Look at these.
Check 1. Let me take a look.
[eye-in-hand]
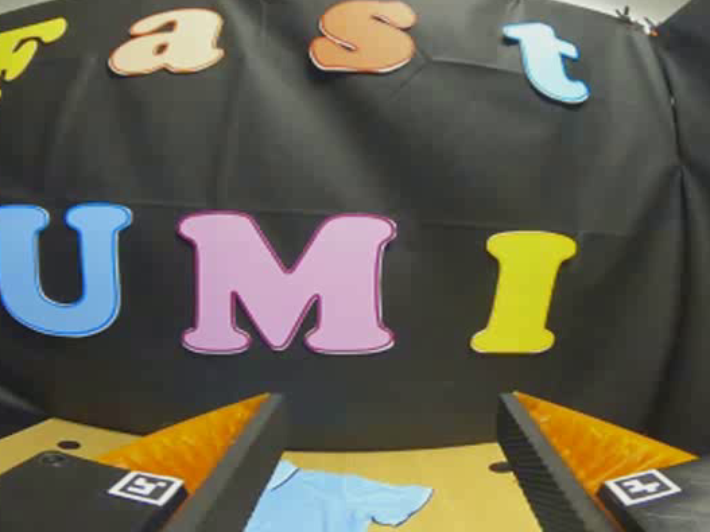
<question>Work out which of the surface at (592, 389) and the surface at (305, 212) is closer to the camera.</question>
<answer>the surface at (305, 212)</answer>
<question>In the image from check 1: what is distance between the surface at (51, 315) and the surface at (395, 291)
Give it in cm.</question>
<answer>67.7cm</answer>
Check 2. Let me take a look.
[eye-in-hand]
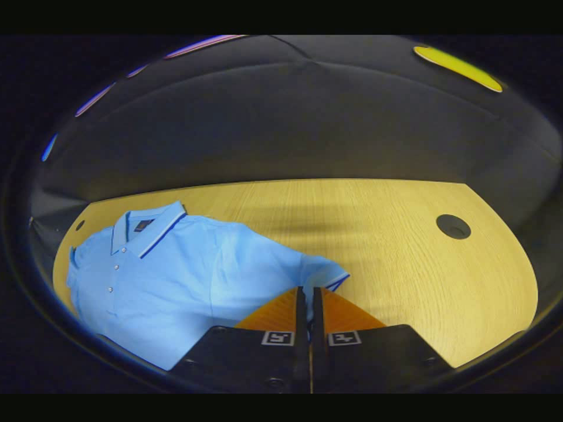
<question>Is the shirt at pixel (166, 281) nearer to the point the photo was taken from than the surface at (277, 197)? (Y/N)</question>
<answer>Y</answer>
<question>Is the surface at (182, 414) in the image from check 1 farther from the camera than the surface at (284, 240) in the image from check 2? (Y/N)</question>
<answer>Y</answer>
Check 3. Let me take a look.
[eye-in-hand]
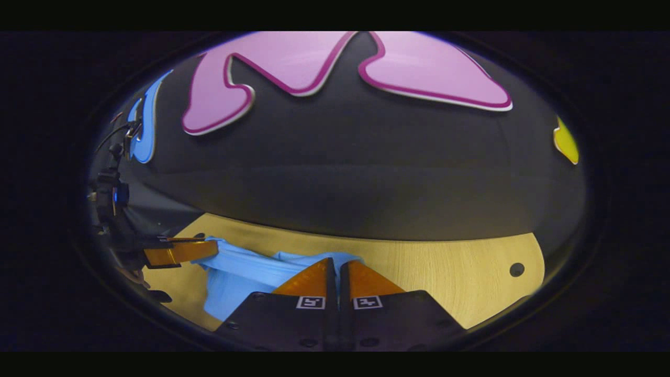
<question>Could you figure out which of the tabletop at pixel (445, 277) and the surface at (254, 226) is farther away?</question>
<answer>the surface at (254, 226)</answer>
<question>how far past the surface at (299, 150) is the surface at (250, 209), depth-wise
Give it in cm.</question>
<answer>18.1cm</answer>
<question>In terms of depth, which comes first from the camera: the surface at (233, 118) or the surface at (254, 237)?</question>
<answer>the surface at (233, 118)</answer>
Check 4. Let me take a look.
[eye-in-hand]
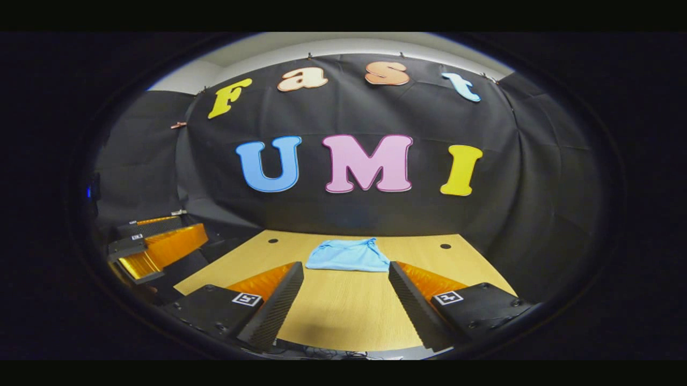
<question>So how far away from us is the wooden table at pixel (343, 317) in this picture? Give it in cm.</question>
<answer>35.0cm</answer>
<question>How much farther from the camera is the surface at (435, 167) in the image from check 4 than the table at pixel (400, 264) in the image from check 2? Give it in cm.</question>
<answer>45.7cm</answer>
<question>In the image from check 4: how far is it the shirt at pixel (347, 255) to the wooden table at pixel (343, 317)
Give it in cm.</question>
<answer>35.5cm</answer>
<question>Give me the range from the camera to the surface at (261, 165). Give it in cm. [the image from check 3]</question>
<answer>21.1cm</answer>
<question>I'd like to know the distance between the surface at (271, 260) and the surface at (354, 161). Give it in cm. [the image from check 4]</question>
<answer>59.4cm</answer>
